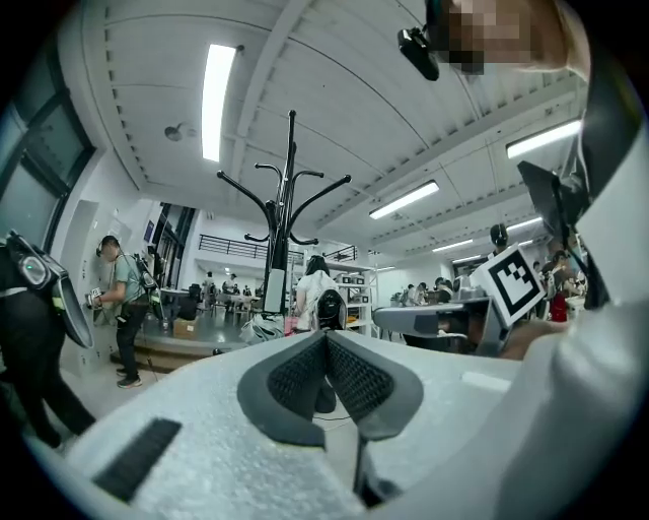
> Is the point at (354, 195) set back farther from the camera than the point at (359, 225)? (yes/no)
no
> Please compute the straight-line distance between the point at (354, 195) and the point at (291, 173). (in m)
A straight line from the point at (354, 195) to the point at (291, 173) would be 2.35 metres long.
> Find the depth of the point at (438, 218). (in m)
From where the picture was taken, the point at (438, 218) is about 3.01 metres away.
